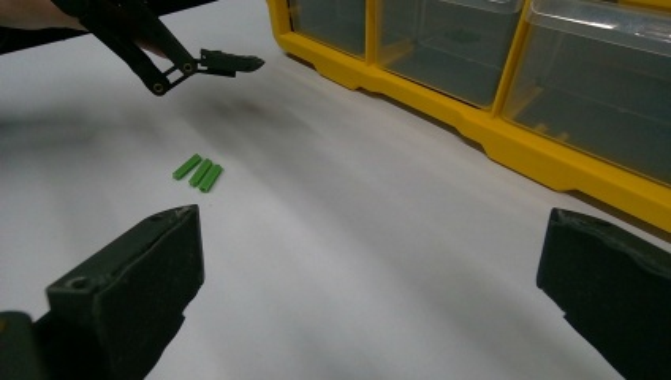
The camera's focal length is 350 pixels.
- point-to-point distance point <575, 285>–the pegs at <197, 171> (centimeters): 23.6
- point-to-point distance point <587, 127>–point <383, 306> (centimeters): 15.7
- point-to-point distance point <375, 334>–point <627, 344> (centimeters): 10.7
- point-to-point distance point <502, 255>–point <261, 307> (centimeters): 13.1
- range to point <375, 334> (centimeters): 16.2
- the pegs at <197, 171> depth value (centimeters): 25.2
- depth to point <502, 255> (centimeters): 18.7
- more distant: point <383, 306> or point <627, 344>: point <383, 306>
